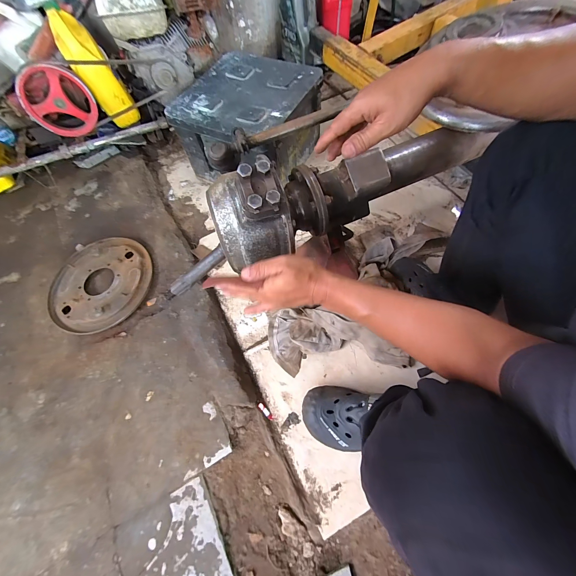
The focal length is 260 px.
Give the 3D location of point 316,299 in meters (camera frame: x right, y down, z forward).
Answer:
(0.039, 0.016, 0.351)

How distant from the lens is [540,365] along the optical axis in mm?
194

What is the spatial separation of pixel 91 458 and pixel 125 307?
34.6cm

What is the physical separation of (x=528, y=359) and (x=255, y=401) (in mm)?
502

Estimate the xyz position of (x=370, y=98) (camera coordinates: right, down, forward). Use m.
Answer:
(0.095, -0.216, 0.292)

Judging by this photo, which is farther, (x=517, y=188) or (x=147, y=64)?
(x=147, y=64)

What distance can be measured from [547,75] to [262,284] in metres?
0.361

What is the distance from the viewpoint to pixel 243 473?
1.770ft

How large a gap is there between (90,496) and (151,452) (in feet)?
0.432

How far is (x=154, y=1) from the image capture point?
737mm

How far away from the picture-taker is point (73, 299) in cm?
70.3

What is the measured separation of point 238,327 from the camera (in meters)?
0.683

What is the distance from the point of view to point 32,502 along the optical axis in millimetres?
521

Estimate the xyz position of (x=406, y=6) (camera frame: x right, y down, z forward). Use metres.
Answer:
(0.501, -1.188, 1.084)

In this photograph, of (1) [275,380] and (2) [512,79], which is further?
(1) [275,380]

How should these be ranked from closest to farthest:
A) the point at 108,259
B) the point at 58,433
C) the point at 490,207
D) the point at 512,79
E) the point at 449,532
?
the point at 449,532
the point at 512,79
the point at 490,207
the point at 58,433
the point at 108,259

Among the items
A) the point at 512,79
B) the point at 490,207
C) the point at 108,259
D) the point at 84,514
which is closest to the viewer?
the point at 512,79

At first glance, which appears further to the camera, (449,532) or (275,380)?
(275,380)

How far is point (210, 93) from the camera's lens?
769mm

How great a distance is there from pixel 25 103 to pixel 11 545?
1.052 m

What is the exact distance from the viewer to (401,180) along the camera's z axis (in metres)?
0.456

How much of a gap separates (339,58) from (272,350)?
1010 mm

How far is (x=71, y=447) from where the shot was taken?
0.564 m
